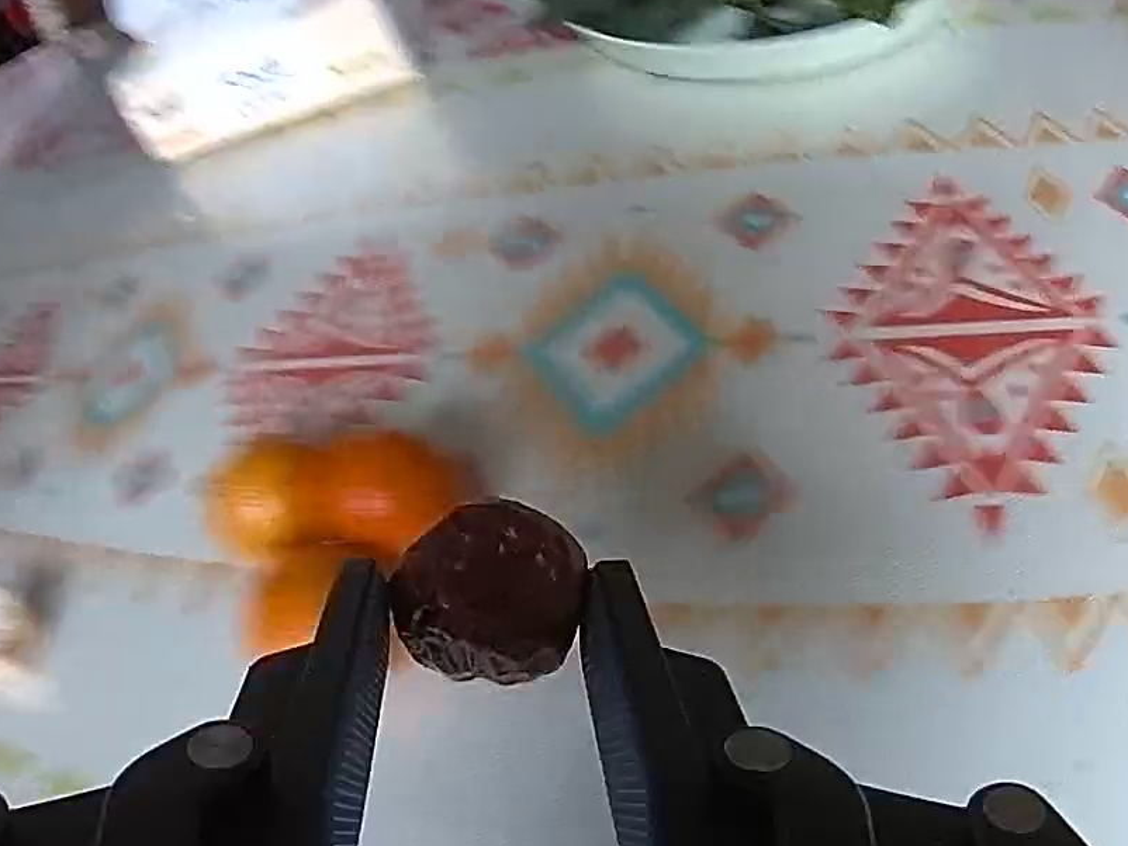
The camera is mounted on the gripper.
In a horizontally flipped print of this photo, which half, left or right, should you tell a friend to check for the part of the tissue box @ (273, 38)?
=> right
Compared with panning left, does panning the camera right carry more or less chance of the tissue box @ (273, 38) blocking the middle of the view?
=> less
